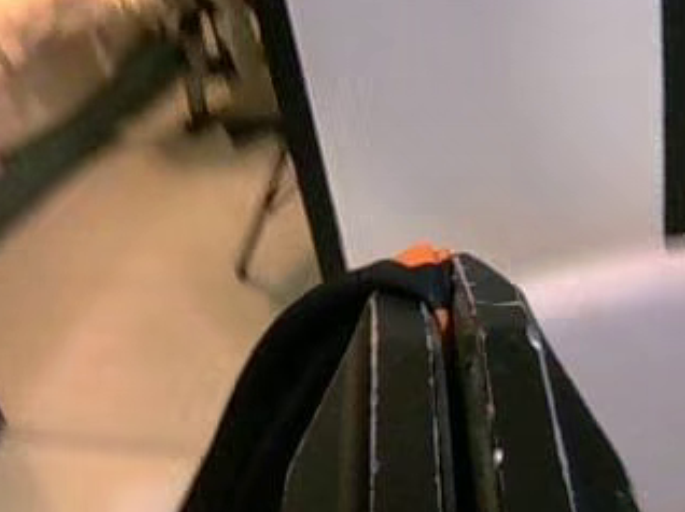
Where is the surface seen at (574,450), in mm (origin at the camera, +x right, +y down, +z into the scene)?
(20, 17, 76)

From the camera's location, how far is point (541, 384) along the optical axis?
8.2 centimetres

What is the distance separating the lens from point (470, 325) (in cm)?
8.9

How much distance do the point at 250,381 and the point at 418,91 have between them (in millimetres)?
740

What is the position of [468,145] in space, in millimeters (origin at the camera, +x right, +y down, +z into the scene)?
(124, -110, 854)

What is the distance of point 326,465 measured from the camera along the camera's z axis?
2.94 inches

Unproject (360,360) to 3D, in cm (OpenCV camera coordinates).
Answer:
(0.2, 1.0, 8.5)

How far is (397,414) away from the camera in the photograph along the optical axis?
0.254ft

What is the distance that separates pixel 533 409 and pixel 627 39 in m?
0.773

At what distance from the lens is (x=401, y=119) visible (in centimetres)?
85.4

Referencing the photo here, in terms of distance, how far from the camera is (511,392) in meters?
0.079

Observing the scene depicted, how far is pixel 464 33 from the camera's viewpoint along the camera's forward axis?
0.804 metres

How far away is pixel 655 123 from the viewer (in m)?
0.816

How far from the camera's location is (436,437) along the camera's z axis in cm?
7.5

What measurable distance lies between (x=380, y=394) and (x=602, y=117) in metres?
0.791

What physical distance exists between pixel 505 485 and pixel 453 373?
1.7 cm
